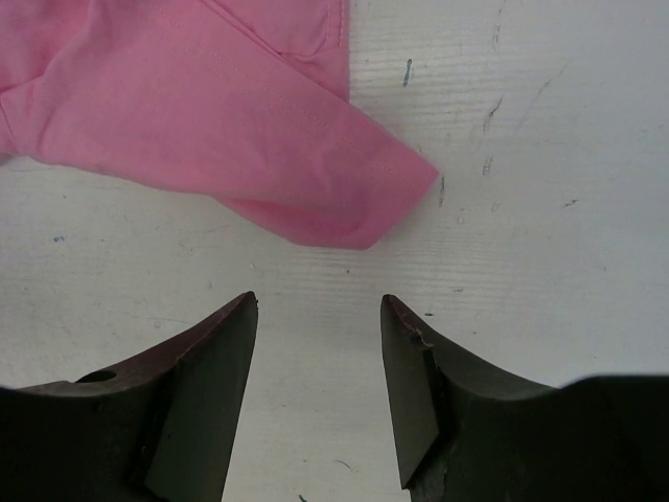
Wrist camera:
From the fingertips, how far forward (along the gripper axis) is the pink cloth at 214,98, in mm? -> 111
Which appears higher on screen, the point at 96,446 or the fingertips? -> the fingertips
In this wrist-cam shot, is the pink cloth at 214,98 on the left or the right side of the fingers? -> left
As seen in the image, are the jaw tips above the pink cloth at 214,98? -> no
